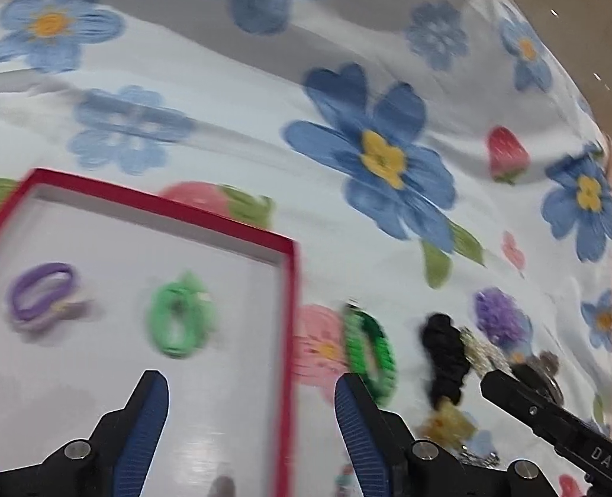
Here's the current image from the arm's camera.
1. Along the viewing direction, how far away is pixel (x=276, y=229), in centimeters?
30 cm
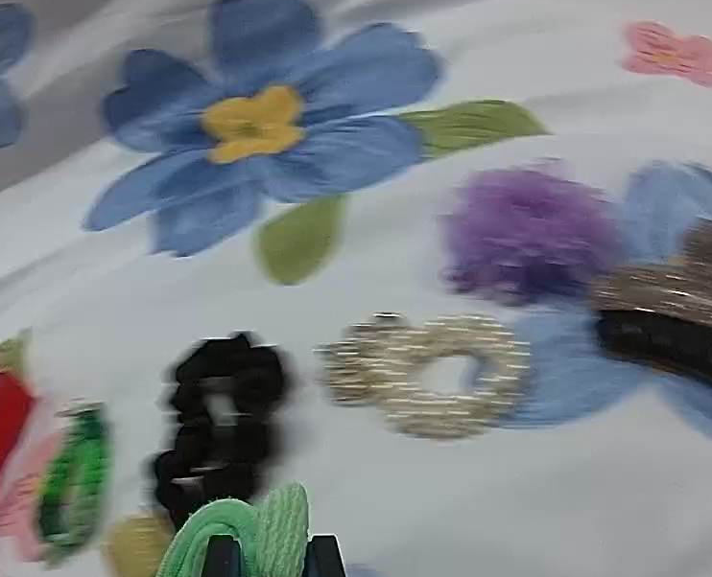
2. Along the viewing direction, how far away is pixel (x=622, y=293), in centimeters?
20 cm
